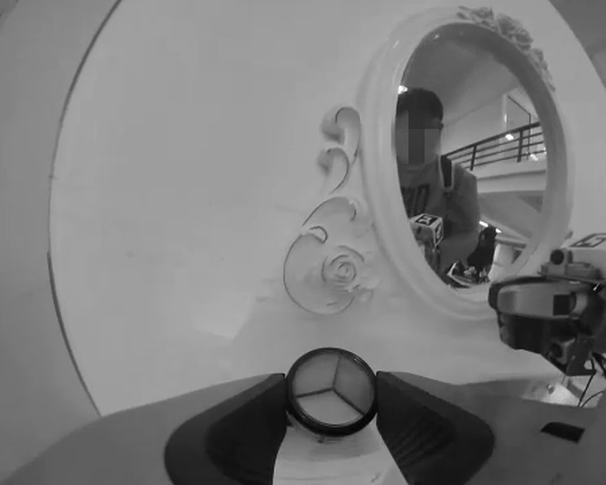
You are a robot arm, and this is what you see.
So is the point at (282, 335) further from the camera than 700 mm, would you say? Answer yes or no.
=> no
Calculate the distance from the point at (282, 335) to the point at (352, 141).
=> I get 311 mm.
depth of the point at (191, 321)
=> About 332 mm from the camera.
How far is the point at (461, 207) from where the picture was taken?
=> Somewhere near 297 mm.
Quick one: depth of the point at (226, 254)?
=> About 312 mm.
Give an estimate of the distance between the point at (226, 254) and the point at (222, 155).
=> approx 149 mm
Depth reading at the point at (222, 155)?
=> It's 295 mm away.
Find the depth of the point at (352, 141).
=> Its depth is about 267 mm.
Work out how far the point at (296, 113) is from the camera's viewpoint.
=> Around 277 mm.
